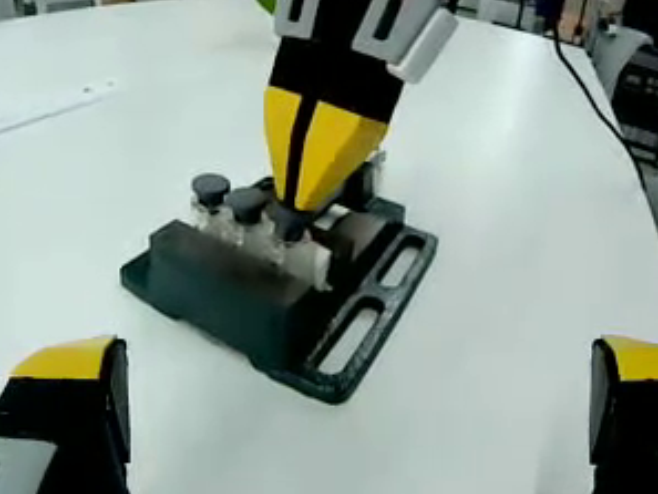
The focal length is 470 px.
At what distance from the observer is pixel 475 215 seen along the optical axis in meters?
0.355

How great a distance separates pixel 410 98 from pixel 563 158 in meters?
0.225

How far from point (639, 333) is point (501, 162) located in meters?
0.252

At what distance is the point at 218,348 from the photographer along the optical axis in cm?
21.6

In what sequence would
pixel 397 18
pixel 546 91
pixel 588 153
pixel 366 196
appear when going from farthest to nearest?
1. pixel 546 91
2. pixel 588 153
3. pixel 366 196
4. pixel 397 18

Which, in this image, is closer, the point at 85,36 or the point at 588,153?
the point at 588,153

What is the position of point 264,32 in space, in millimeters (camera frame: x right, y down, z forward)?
(-139, -444, 898)

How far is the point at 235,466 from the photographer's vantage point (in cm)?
16.7

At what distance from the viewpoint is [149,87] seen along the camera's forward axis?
507mm

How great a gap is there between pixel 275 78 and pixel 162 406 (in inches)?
5.82

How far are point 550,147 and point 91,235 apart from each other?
498 millimetres

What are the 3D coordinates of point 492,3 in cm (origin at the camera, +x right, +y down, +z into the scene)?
(175.4, -252.8, 425.1)

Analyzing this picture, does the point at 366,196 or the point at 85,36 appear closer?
the point at 366,196

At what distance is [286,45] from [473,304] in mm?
178

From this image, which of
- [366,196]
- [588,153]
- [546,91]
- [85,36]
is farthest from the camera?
[546,91]

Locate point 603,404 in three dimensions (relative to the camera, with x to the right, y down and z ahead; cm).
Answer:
(6.1, 4.0, 9.0)

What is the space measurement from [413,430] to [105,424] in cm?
14.0

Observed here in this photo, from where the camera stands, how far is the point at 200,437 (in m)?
0.175

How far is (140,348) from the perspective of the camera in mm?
206

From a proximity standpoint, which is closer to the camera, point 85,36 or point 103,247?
point 103,247

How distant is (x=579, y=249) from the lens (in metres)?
0.327

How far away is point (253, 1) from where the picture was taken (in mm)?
1353

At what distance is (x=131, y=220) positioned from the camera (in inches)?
11.38
